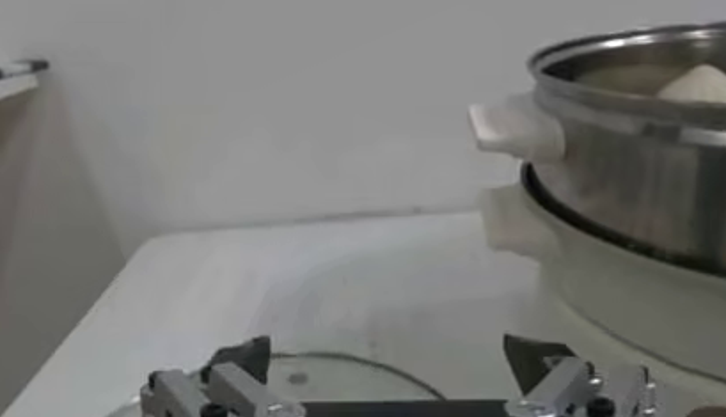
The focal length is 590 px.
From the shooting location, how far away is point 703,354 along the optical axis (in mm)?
267

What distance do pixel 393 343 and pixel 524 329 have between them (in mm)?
107

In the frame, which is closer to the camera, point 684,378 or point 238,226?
point 684,378

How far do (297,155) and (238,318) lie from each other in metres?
0.232

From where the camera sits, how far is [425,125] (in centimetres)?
67.3

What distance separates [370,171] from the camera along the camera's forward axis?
2.278 ft

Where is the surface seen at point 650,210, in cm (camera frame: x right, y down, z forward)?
(12.9, 0.1, 26.1)

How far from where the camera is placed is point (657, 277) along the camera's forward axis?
10.54 inches

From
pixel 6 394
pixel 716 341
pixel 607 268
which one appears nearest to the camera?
pixel 716 341

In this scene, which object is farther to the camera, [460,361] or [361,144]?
[361,144]

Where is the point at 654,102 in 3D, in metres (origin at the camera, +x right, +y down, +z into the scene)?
(0.122, -0.045, 0.244)

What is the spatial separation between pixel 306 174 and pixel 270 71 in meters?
0.126

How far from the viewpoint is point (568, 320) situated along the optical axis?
33.6 cm

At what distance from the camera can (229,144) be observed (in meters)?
0.686

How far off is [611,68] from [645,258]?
0.217 m

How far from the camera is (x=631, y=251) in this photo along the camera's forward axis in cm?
26.9

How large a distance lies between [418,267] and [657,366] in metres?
0.313

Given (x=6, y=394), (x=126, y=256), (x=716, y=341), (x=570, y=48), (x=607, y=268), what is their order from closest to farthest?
(x=716, y=341), (x=607, y=268), (x=570, y=48), (x=126, y=256), (x=6, y=394)

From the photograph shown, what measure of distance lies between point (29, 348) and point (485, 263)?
633mm

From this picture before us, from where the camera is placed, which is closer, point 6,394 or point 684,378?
point 684,378

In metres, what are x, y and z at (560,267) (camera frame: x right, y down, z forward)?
(0.111, 0.033, 0.329)

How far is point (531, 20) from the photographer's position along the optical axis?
0.628m

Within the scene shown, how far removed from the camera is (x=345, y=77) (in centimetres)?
65.5
